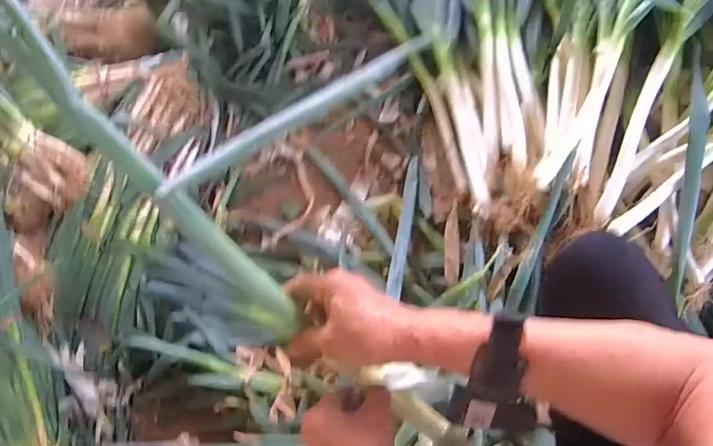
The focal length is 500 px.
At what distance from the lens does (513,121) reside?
0.839 m

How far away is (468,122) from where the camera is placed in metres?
0.923

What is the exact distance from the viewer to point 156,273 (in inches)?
44.98

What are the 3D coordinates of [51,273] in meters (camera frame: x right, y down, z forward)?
(-0.772, 0.103, 1.075)

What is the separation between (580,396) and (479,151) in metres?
0.638

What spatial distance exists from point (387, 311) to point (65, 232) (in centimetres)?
105.8

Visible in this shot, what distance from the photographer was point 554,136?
2.606ft

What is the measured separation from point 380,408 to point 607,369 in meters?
0.191

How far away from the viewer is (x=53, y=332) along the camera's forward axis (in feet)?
3.457

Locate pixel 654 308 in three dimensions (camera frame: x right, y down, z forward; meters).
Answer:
(0.244, 0.061, 0.346)

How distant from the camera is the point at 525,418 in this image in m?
0.575

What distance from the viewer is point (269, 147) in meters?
1.199

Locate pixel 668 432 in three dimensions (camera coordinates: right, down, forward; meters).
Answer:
(0.208, 0.128, 0.255)

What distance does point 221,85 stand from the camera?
4.271 ft

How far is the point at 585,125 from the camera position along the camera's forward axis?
29.78 inches
